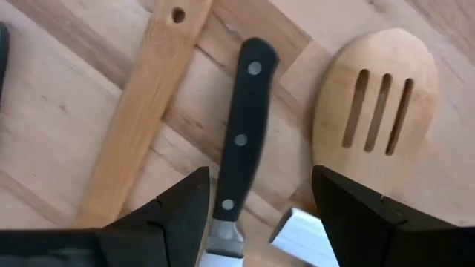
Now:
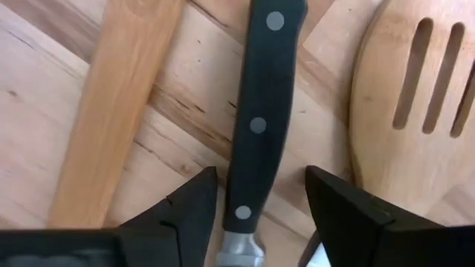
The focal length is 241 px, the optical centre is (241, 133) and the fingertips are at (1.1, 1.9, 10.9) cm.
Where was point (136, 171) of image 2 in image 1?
[148, 170]
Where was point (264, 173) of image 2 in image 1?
[244, 176]
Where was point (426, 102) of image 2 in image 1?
[366, 129]
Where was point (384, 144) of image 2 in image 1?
[336, 159]
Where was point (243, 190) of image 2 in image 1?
[229, 188]
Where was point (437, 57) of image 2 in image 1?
[373, 97]
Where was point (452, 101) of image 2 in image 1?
[385, 129]
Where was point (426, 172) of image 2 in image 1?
[368, 180]
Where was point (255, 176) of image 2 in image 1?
[236, 176]
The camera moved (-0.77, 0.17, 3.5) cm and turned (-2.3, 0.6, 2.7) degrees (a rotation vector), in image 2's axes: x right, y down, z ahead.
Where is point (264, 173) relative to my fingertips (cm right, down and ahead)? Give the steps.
Match in image 1: (244, 176)
Lens distortion: small
With the camera's turn undone = (244, 176) rotated by (2.3, -0.6, -2.7) degrees = (243, 166)
Parallax in x = 243 - 264 = -21 px
Pixels from centre = 243 - 241 = 2 px
Depth = (focal length * move right - pixels from centre * move ahead) / parallax = (241 * (-0.77) - 2 * 3.5) / (-21) = (-185.57 - 7) / (-21) = -192.57 / (-21) = 9.2 cm
Right of the camera = (x - centre x) * depth / focal length = (264 - 241) * 9.2 / 241 = 0.9 cm
Down from the camera = (y - centre y) * depth / focal length = (173 - 133) * 9.2 / 241 = 1.5 cm
Offset = (right, down, depth) - fingertips = (0.9, 1.5, 9.2) - (1.1, 1.9, 10.9) = (-0.2, -0.4, -1.7) cm
Between the fingers? yes
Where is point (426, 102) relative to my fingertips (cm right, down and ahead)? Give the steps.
Match in image 1: (366, 129)
Lens distortion: small
With the camera's turn undone = (366, 129) rotated by (2.3, -0.6, -2.7) degrees = (363, 114)
Parallax in x = 363 - 426 = -63 px
Pixels from centre = 363 - 241 = 122 px
Depth = (focal length * move right - pixels from centre * move ahead) / parallax = (241 * (-0.77) - 122 * 3.5) / (-63) = (-185.57 - 427) / (-63) = -612.57 / (-63) = 9.7 cm
Right of the camera = (x - centre x) * depth / focal length = (426 - 241) * 9.7 / 241 = 7.4 cm
Down from the camera = (y - centre y) * depth / focal length = (102 - 133) * 9.7 / 241 = -1.2 cm
Offset = (right, down, depth) - fingertips = (7.4, -1.2, 9.7) - (1.1, 1.9, 10.9) = (6.3, -3.1, -1.2) cm
Between the fingers? no
